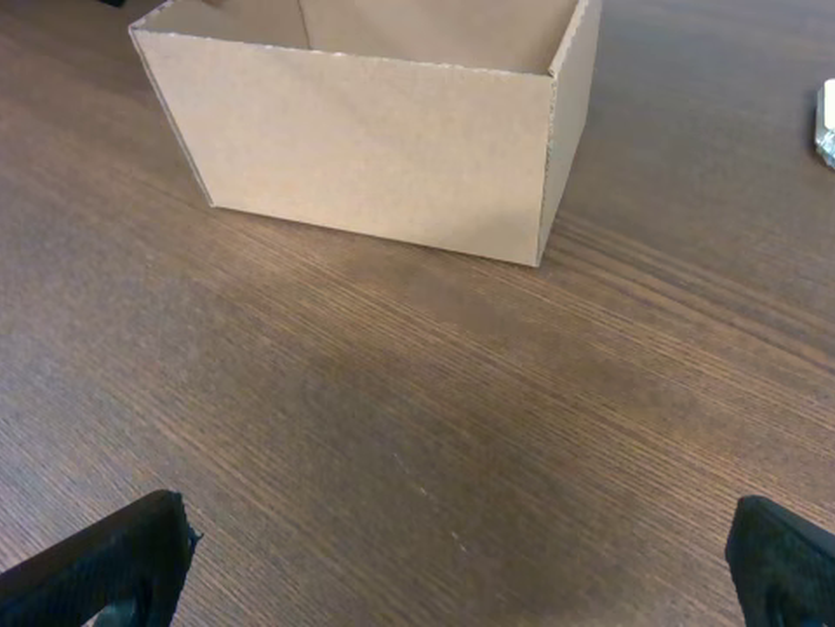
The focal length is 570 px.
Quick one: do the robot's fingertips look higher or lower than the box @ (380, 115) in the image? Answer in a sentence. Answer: In the image, the robot's fingertips appear lower than the box @ (380, 115).
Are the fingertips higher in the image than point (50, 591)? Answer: Yes.
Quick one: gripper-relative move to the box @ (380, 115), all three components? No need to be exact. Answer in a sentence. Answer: Shift 4 cm left, 5 cm up and 18 cm forward.
